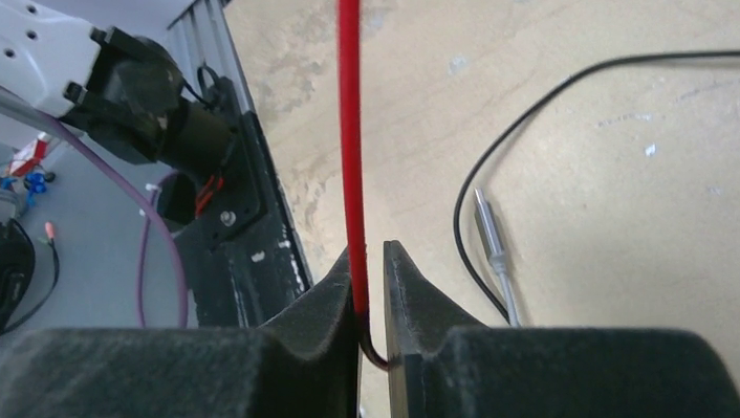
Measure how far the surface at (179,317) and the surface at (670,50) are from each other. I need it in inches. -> That's roughly 16.4 inches.
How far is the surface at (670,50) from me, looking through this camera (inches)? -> 10.2 inches from the camera.
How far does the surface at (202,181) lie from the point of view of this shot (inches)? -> 17.4 inches, roughly.
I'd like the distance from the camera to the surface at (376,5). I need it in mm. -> Close to 420 millimetres.
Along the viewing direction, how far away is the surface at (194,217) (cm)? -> 45.2 centimetres.
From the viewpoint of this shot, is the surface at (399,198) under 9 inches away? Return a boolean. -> false
